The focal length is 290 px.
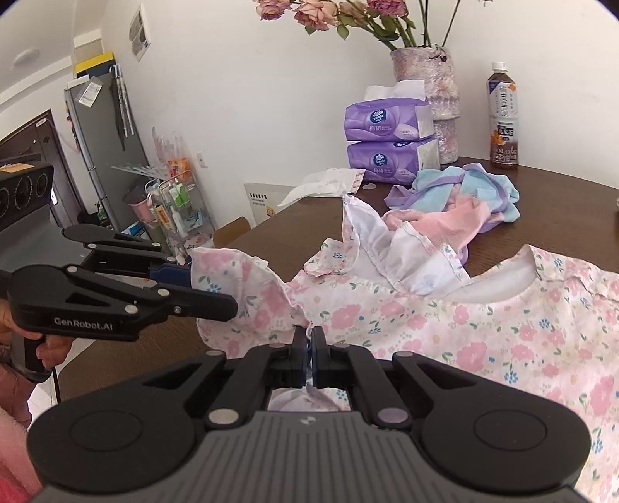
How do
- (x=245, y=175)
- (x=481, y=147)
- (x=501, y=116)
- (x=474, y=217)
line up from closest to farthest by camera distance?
(x=474, y=217) < (x=501, y=116) < (x=481, y=147) < (x=245, y=175)

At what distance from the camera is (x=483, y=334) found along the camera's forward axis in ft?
0.606

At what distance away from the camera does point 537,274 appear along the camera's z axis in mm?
212

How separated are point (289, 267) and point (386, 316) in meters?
0.140

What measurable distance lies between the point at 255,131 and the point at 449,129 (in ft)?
2.528

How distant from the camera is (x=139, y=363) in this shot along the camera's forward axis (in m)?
0.244

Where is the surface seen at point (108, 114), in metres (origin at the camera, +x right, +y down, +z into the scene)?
(-1.752, -1.275, 1.811)

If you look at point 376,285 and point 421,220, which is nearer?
point 376,285

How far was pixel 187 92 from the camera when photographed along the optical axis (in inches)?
47.05

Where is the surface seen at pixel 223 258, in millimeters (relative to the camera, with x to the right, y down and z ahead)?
(-53, -2, 171)

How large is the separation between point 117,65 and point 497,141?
278.9 cm

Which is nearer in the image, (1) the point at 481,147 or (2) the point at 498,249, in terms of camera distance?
(2) the point at 498,249

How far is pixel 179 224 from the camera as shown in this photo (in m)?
1.641

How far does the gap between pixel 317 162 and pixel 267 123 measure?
0.835ft

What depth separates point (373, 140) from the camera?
17.47 inches

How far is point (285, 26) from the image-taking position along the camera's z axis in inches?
25.53

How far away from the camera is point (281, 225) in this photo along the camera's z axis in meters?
0.427

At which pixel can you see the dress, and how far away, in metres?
(503, 329), 0.183 metres
